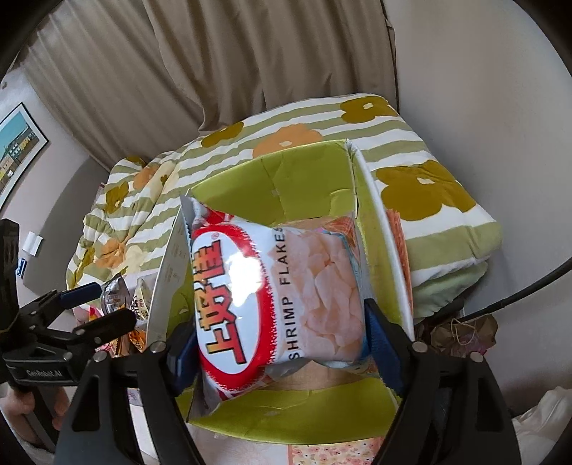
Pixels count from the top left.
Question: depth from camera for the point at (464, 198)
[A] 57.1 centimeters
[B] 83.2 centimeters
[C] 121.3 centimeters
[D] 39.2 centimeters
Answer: D

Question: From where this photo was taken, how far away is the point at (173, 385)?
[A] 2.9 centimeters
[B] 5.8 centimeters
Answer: B

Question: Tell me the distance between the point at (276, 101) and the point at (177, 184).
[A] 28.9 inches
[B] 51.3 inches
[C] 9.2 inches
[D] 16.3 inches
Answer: A

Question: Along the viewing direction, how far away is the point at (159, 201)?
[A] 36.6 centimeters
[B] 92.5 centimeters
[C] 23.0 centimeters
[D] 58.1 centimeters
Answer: B

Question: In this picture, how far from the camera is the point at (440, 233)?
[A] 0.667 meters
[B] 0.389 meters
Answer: B

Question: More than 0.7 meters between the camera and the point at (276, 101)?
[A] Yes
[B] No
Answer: A

